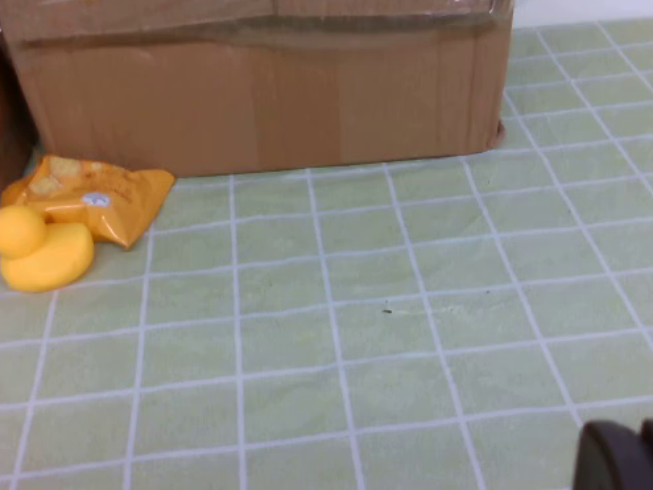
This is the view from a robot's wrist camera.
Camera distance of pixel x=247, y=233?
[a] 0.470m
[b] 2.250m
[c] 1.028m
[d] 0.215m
a

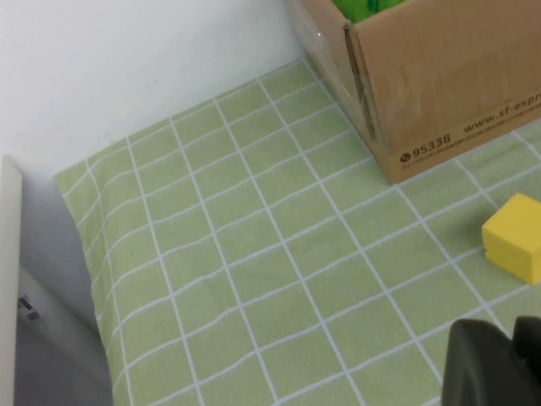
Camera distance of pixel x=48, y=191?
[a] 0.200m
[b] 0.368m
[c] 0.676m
c

